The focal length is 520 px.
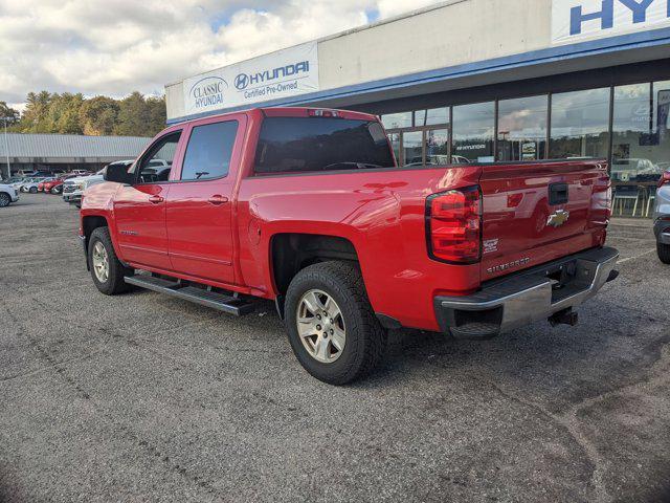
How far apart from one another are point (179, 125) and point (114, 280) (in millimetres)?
2247

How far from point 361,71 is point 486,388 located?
45.2 feet

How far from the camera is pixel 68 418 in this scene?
3377 millimetres

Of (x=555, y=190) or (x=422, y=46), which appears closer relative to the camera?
(x=555, y=190)

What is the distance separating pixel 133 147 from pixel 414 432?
240 ft

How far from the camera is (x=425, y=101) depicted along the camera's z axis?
16.0 m

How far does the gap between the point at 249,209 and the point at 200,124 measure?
53.4 inches

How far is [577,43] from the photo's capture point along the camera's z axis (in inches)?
439

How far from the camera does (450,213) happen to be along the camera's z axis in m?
2.89

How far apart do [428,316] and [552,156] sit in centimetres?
1185

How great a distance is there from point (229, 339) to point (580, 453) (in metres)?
3.04

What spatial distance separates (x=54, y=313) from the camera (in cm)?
585

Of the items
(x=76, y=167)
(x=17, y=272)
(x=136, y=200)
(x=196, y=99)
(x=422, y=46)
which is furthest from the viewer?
(x=76, y=167)

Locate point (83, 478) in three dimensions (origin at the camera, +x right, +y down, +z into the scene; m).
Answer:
(-1.32, 1.19, 2.73)

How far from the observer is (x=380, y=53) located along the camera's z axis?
15.2 m

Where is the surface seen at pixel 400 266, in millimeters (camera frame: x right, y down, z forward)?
(399, 93, 3176)

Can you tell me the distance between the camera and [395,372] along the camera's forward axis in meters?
3.94

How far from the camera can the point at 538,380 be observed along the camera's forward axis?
12.3 ft

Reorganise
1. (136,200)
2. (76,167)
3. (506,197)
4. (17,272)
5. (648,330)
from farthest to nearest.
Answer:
(76,167)
(17,272)
(136,200)
(648,330)
(506,197)

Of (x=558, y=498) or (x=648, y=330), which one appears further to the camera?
(x=648, y=330)

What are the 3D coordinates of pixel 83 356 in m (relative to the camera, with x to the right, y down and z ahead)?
(-2.16, 0.90, 4.46)

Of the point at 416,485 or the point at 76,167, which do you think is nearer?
the point at 416,485

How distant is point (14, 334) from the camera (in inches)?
202
